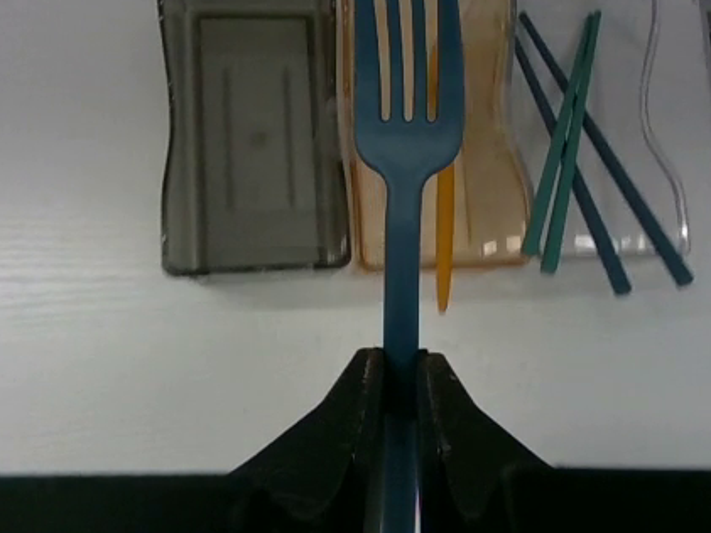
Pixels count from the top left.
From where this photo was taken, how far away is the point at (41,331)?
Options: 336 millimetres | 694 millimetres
336 millimetres
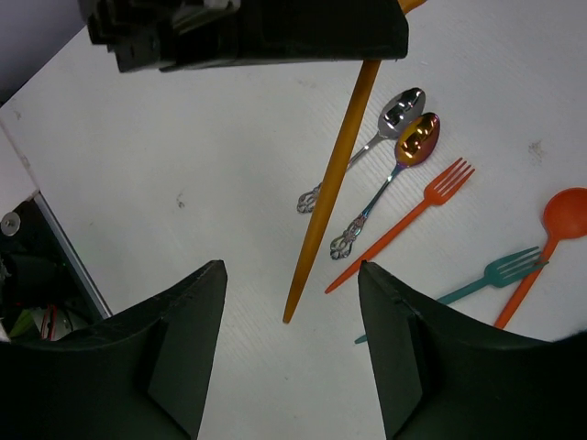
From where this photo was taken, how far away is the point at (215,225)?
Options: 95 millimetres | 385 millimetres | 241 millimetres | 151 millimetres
385 millimetres
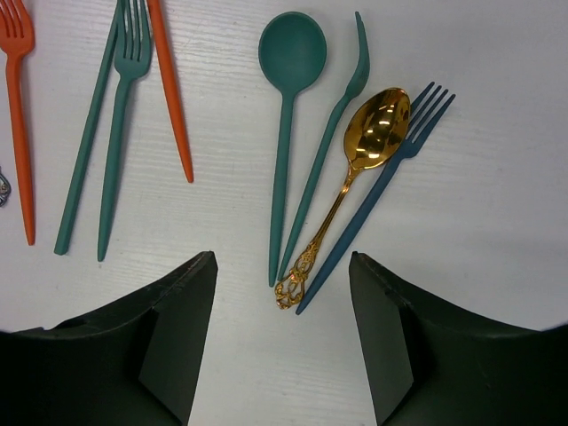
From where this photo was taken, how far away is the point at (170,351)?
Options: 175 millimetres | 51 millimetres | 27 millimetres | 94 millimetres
94 millimetres
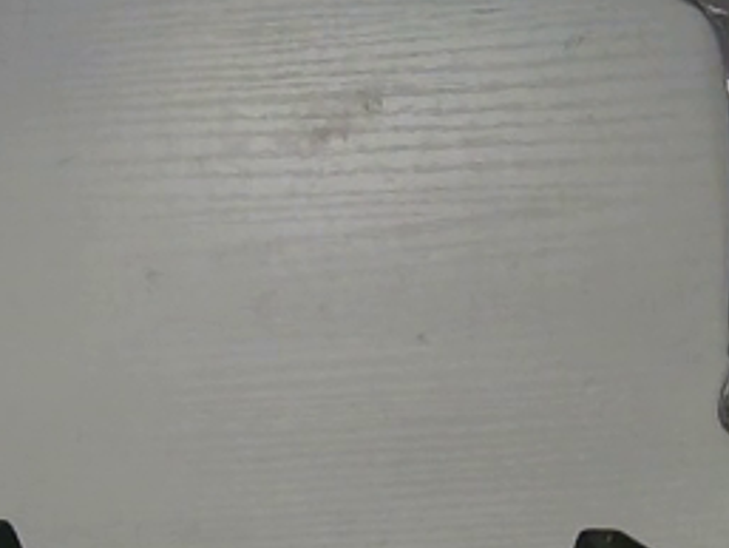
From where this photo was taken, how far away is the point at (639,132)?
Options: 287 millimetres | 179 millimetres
287 millimetres
